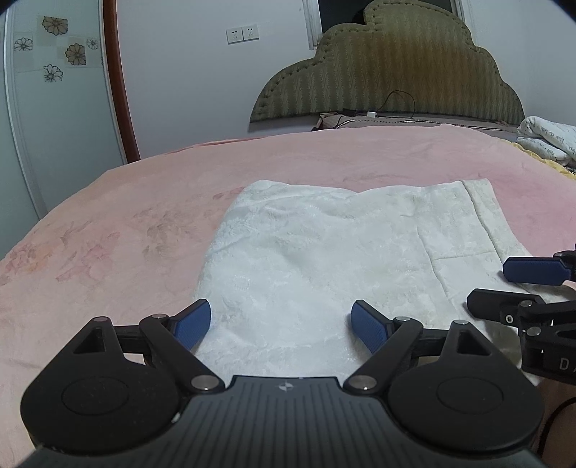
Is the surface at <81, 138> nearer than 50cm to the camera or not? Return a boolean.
false
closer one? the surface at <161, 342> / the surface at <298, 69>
Of the surface at <161, 342> and the surface at <298, 69>, the one in front from the camera's view is the surface at <161, 342>.
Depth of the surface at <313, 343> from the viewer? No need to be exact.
Relative to the camera, the surface at <313, 343> sits at a depth of 15cm.
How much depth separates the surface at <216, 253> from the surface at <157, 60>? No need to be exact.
Depth-wise, the surface at <157, 60> exceeds the surface at <216, 253> by 102cm.
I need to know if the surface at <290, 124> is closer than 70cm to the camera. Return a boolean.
false
